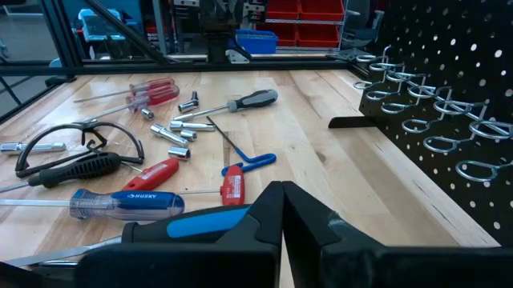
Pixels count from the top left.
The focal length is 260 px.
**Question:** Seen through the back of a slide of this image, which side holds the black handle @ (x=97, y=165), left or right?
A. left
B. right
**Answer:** B.

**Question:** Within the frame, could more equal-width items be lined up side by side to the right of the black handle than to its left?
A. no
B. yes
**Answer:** B.

